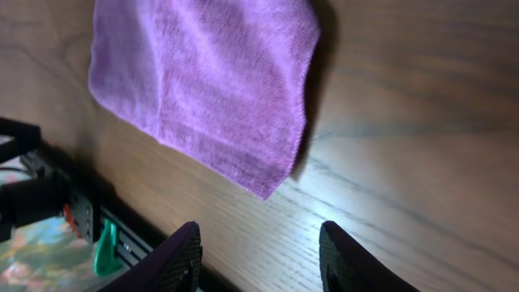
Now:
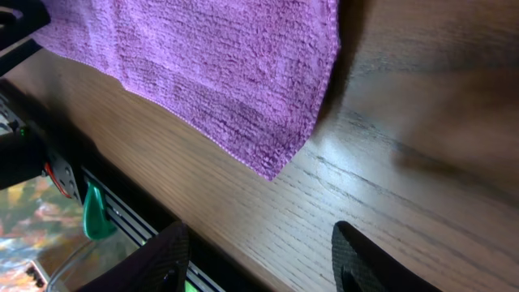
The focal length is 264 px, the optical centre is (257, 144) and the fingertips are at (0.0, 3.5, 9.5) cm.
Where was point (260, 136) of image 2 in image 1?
[259, 173]
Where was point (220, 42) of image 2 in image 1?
[235, 116]
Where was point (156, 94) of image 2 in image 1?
[185, 147]
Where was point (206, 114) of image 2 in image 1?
[221, 161]
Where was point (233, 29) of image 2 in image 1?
[244, 109]
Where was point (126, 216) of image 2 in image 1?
[136, 249]
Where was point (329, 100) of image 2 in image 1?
[301, 152]
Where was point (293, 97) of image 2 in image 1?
[279, 150]
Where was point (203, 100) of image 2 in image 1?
[219, 152]
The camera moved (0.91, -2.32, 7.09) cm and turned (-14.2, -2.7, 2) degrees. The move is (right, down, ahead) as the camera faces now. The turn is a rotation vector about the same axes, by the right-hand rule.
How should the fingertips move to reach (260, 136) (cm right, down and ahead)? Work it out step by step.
Same point in image 1: (259, 173)
Lens distortion: small
Corrected for the turn = (259, 173) rotated by (14.2, 2.7, -2) degrees = (271, 107)
Disparity in y = 107 - 136 = -29 px
Pixels from centre = 107 - 144 = -37 px
Depth = (focal length * move down - pixels from centre * move ahead) / disparity = (264 * (-2.32) - (-37) * 7.09) / (-29) = (-612.48 - (-262.33)) / (-29) = -350.15 / (-29) = 12.1 cm
Right of the camera = (x - centre x) * depth / focal length = (260 - 257) * 12.1 / 264 = 0.1 cm
Down from the camera = (y - centre y) * depth / focal length = (136 - 144) * 12.1 / 264 = -0.4 cm
From the fingertips = (right, down, depth) - fingertips = (0.1, -0.4, 12.1) - (0.0, 3.5, 9.5) = (0.1, -3.9, 2.6) cm
Between the fingers? no
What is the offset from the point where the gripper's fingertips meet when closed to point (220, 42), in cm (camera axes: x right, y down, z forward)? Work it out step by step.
Same point in image 1: (235, 116)
Lens distortion: small
Corrected for the turn = (235, 116) rotated by (14.2, 2.7, -2) degrees = (244, 47)
Disparity in x = 244 - 220 = 24 px
Pixels from centre = 244 - 257 = -13 px
Depth = (focal length * move right - pixels from centre * move ahead) / disparity = (264 * 0.91 - (-13) * 7.09) / 24 = (240.24 - (-92.17)) / 24 = 332.41 / 24 = 13.9 cm
Right of the camera = (x - centre x) * depth / focal length = (220 - 257) * 13.9 / 264 = -1.9 cm
Down from the camera = (y - centre y) * depth / focal length = (42 - 144) * 13.9 / 264 = -5.4 cm
From the fingertips = (right, down, depth) - fingertips = (-1.9, -5.4, 13.9) - (0.0, 3.5, 9.5) = (-1.9, -8.9, 4.4) cm
Between the fingers? no
